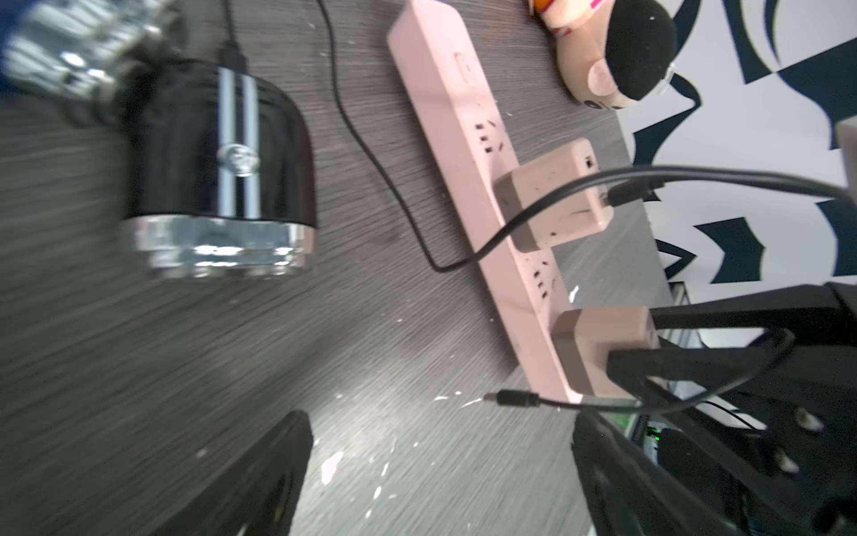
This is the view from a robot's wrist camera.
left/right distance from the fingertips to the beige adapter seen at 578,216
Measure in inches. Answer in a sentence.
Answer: Compared with the fingertips, the beige adapter seen at 578,216 sits off to the side by 2.7 inches to the right.
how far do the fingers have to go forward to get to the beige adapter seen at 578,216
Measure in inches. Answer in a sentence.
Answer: Along where the gripper points, the separation between its tips and the beige adapter seen at 578,216 is 3.0 inches.
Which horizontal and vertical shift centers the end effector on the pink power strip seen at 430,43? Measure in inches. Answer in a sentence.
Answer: The horizontal and vertical correction to target the pink power strip seen at 430,43 is 0.1 inches to the left and 4.4 inches up.
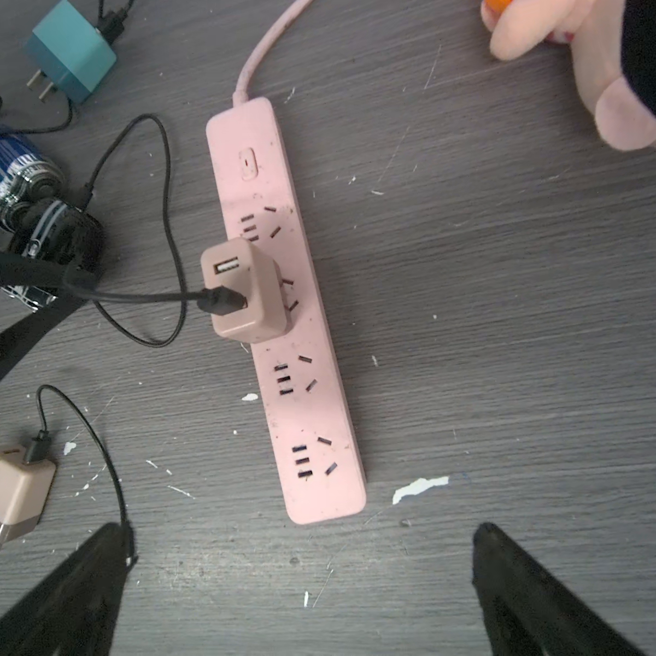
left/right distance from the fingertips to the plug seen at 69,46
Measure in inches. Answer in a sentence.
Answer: Compared with the fingertips, the plug seen at 69,46 sits off to the side by 6.7 inches to the left.
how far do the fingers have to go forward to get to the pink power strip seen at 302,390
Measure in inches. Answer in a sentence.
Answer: Along where the gripper points, the separation between its tips and the pink power strip seen at 302,390 is 4.1 inches.
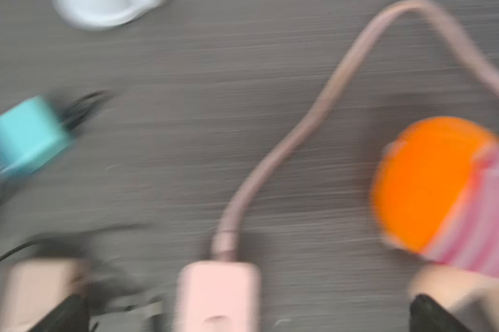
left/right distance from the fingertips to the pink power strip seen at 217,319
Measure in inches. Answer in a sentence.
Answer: Compared with the fingertips, the pink power strip seen at 217,319 sits off to the side by 1.0 inches to the left.
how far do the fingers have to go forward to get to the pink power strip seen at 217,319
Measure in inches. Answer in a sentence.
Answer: Along where the gripper points, the separation between its tips and the pink power strip seen at 217,319 is 2.3 inches.
